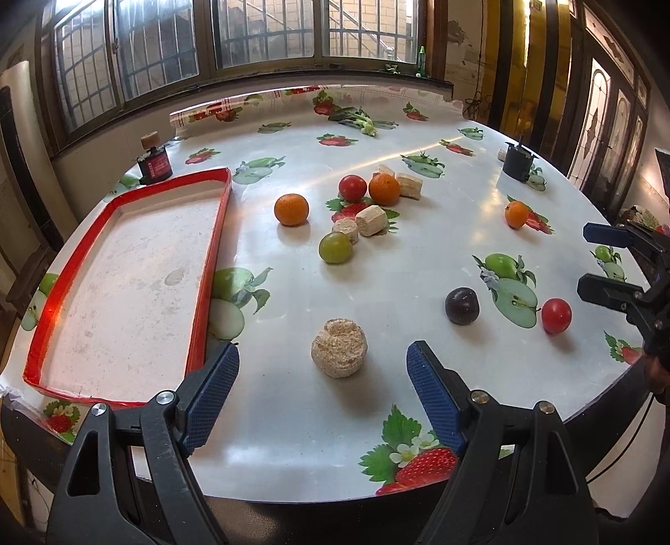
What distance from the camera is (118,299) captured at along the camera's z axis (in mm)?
195

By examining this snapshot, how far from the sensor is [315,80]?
3.589 ft

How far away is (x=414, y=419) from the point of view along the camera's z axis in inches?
5.21

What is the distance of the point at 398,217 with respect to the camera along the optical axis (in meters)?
0.270

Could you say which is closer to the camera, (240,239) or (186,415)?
(186,415)

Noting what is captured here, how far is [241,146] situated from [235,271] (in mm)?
360

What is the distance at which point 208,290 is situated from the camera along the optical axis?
183mm

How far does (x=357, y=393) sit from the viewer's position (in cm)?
14.7

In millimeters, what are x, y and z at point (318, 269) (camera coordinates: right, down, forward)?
(-3, -5, 220)

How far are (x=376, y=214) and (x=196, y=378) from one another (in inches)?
8.20

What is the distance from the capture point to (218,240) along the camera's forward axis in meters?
0.235

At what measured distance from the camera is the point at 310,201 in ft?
0.965

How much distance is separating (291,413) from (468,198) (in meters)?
0.337

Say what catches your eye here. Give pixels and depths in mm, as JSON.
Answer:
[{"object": "tomato", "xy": [353, 188], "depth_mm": 277}, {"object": "cork-like puck", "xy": [339, 348], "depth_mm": 142}, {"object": "red tray", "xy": [209, 266], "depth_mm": 191}, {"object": "dark plum", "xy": [461, 306], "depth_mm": 166}, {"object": "round table", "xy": [294, 441], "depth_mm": 126}, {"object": "green fruit", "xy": [336, 247], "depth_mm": 210}]

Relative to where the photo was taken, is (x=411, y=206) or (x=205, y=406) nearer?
(x=205, y=406)

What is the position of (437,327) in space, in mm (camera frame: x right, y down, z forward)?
(86, 39, 176)

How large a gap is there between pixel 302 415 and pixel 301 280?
4.28 inches

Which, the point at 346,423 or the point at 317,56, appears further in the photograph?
the point at 317,56
